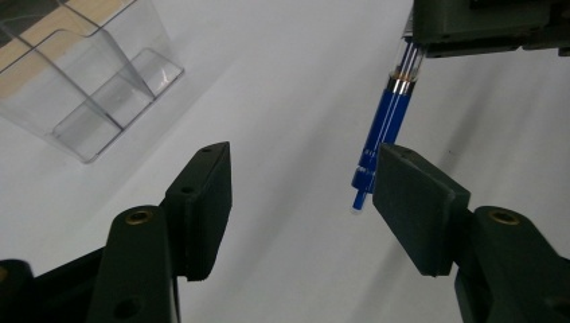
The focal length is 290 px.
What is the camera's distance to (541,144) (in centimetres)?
25.1

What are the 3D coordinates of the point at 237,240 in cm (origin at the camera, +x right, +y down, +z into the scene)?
(-3.7, 6.1, 22.5)

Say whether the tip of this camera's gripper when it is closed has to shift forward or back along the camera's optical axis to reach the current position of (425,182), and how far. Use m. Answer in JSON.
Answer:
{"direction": "back", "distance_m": 0.031}

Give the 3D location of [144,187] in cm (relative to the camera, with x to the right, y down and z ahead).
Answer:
(-11.8, 2.2, 24.4)

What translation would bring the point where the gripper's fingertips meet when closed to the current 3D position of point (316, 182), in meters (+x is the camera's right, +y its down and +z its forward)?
(0.016, 0.015, 0.131)

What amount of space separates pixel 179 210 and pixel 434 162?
0.232m

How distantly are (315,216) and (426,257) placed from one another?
0.154 m

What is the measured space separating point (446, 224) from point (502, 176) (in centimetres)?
21.7

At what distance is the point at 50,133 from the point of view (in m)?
0.213

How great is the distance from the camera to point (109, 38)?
8.14 inches

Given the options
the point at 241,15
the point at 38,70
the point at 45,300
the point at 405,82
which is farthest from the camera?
the point at 241,15

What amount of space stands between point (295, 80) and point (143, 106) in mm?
146

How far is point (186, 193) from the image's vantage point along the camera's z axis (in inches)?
3.01

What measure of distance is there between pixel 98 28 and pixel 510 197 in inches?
13.12

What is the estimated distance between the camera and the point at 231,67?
293mm

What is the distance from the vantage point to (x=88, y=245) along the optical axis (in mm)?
226

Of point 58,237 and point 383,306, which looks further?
point 58,237

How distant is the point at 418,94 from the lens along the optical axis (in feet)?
0.904

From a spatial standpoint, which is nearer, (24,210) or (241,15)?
(24,210)

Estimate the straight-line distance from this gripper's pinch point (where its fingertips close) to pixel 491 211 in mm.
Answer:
58

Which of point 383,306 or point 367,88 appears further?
point 367,88

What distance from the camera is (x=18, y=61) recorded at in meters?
0.170

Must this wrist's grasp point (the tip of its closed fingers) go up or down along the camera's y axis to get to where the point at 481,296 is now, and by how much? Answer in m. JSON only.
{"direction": "down", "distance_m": 0.028}

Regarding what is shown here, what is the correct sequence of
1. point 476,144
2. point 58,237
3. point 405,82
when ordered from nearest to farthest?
point 405,82
point 58,237
point 476,144

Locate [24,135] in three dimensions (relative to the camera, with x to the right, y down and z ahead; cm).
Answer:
(-24.0, -2.4, 26.7)

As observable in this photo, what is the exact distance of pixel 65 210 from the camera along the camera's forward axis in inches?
9.34

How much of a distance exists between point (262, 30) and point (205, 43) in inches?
2.49
